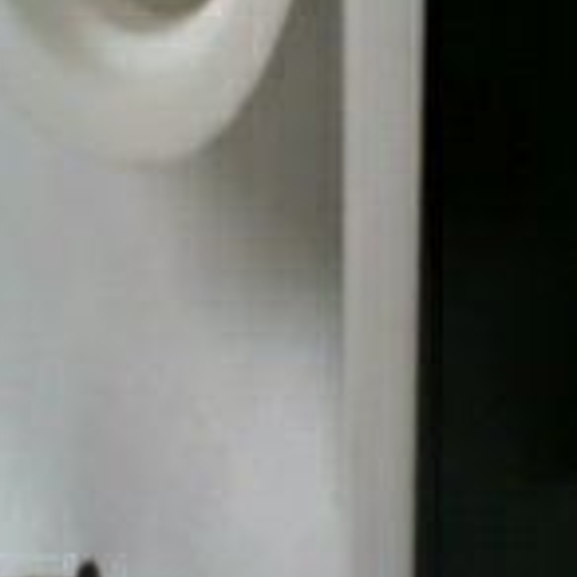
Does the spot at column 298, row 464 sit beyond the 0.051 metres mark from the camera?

Yes.

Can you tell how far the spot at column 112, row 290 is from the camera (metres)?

About 0.089 metres.

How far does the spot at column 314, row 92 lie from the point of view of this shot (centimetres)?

About 8.3 centimetres.

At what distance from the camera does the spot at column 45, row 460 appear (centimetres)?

About 9.5 centimetres.

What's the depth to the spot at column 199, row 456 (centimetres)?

About 9.4 centimetres.

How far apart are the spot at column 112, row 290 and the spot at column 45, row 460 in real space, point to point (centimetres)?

About 1.9 centimetres.

